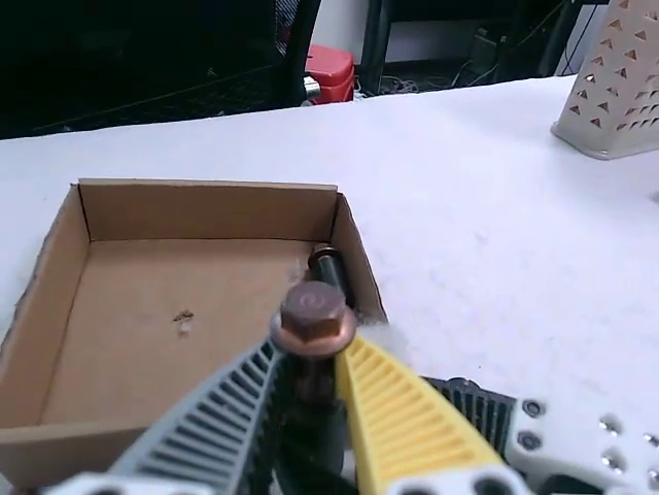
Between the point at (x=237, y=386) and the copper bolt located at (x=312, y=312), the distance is 24 millimetres.
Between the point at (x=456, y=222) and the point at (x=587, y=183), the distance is 139 millimetres.
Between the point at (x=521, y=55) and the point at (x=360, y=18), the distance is 616 millimetres.
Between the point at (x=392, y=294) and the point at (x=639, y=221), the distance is 221 millimetres.
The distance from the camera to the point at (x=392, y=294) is 278 millimetres.
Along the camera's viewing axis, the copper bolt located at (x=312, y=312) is 112 millimetres out.
